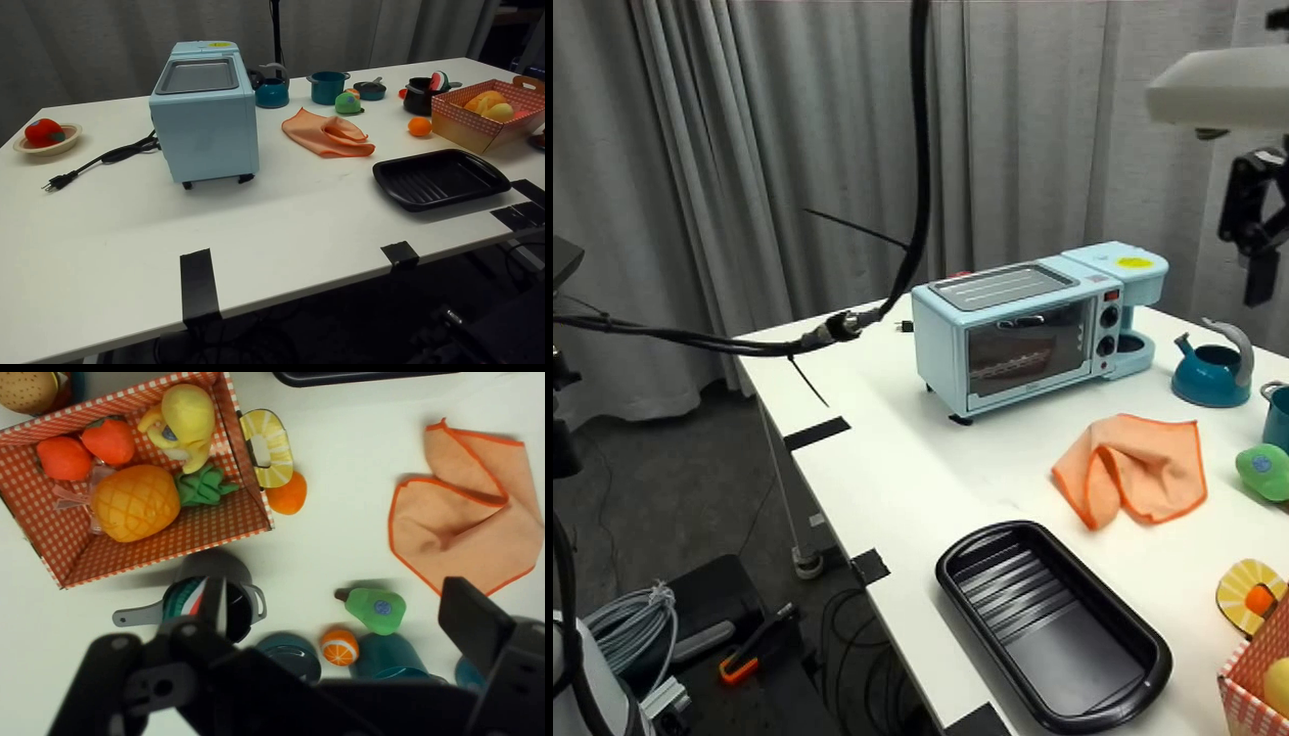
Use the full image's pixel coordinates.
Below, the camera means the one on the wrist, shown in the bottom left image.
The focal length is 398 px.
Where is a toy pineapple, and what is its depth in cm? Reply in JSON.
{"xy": [137, 501], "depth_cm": 42.1}
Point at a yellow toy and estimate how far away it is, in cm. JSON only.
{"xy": [188, 416], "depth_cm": 35.9}
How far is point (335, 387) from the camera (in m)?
0.462
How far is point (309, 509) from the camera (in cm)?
53.0
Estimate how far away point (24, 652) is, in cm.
63.1
